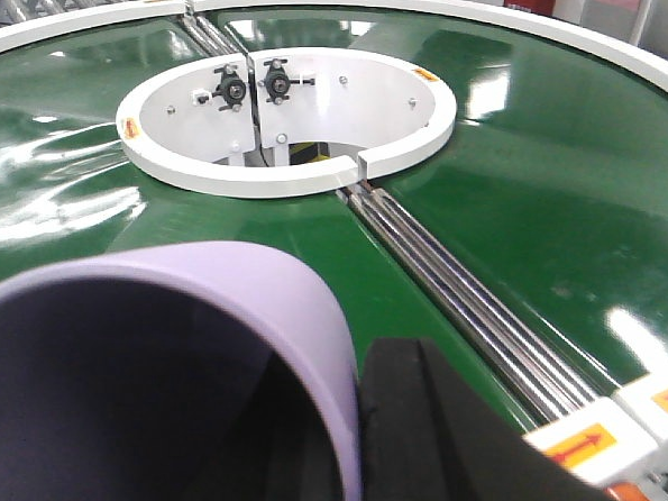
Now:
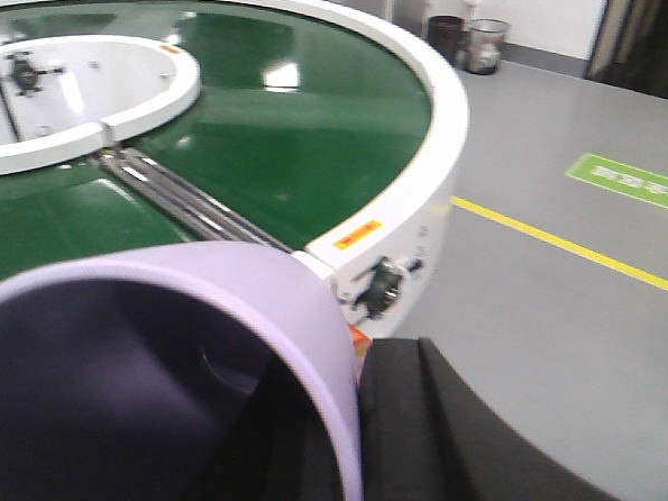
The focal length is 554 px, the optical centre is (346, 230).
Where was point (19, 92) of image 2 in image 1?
[268, 98]
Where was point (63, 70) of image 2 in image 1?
[312, 81]
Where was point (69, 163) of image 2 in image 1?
[318, 195]
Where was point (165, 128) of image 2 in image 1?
[415, 169]
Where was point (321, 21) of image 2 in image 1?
[591, 56]
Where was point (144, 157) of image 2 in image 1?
[393, 203]
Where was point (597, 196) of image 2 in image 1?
out of view
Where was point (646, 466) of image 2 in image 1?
out of view
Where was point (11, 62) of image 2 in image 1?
[267, 68]
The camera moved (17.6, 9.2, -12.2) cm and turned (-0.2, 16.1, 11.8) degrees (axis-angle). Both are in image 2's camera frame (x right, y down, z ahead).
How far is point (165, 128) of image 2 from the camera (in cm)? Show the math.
Match in image 1: (415, 169)
Lens distortion: small
With the camera's turn undone = (415, 169) rotated by (0.2, -16.1, -11.8) degrees = (245, 170)
Parallax in x = 245 - 165 = 80 px
Pixels from centre = 245 - 346 = -101 px
Depth = (focal length * move right - pixels from centre * move ahead) / parallax = (554 * 17.6 - (-101) * (-12.2)) / 80 = (9750.4 - 1232.2) / 80 = 8518.2 / 80 = 106.5 cm
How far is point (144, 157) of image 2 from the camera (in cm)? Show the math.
Match in image 1: (393, 203)
Lens distortion: small
With the camera's turn undone = (393, 203) rotated by (0.2, -16.1, -11.8) degrees = (230, 208)
Parallax in x = 230 - 144 = 86 px
Pixels from centre = 230 - 346 = -116 px
Depth = (focal length * move right - pixels from centre * move ahead) / parallax = (554 * 17.6 - (-116) * (-12.2)) / 86 = (9750.4 - 1415.2) / 86 = 8335.2 / 86 = 96.9 cm
